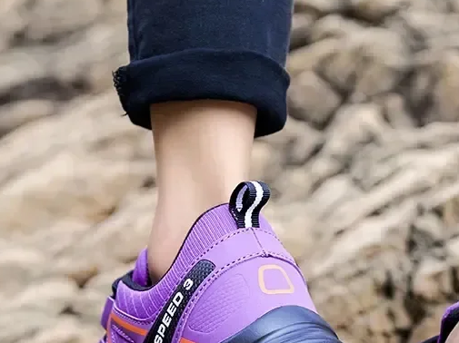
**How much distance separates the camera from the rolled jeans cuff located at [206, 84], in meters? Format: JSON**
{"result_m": 0.607}

